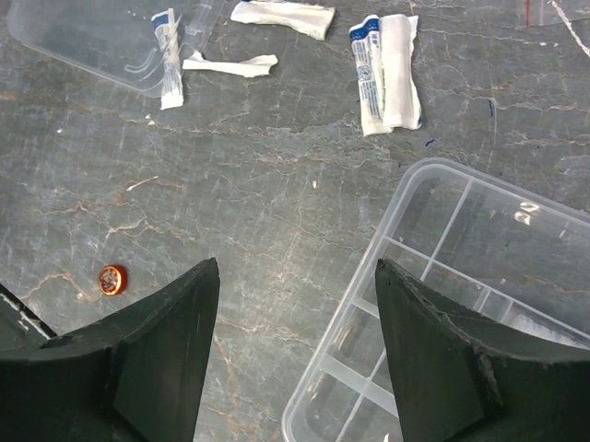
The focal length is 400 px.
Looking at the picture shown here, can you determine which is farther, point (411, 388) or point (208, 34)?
point (208, 34)

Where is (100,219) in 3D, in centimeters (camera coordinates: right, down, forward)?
(-17.4, -0.1, 35.6)

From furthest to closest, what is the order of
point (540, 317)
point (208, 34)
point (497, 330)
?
1. point (208, 34)
2. point (540, 317)
3. point (497, 330)

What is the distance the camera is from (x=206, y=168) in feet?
1.058

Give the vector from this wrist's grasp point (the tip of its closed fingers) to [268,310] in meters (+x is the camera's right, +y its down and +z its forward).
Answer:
(-0.020, 0.048, 0.141)

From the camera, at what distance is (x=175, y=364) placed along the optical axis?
97 mm

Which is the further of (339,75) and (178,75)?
(178,75)

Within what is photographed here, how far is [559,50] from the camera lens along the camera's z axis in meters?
0.242

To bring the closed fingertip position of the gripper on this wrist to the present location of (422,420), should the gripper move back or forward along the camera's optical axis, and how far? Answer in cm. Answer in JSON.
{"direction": "back", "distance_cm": 5.8}

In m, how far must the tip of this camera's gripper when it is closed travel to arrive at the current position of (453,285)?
0.142

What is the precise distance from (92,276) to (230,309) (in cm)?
14.1

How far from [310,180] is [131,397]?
230 millimetres

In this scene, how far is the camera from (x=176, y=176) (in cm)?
33.2

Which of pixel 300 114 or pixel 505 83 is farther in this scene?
pixel 300 114

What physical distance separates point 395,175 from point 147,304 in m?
0.207

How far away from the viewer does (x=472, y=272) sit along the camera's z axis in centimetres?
24.5

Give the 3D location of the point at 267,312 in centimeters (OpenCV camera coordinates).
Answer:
(-2.0, 6.7, 29.0)

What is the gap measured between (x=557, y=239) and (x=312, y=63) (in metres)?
0.204

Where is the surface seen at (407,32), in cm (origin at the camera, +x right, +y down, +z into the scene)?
(7.8, -12.9, 27.1)

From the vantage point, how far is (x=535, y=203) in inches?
9.31

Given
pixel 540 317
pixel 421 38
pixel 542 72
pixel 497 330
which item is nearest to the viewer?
pixel 497 330

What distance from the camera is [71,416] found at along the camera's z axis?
0.057 m

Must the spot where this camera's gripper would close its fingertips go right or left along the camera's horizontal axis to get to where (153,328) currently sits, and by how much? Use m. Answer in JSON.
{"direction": "left", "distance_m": 0.030}

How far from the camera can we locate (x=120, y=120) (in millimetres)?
361

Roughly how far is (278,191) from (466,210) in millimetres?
131

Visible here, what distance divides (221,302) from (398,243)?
0.139m

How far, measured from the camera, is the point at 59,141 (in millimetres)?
386
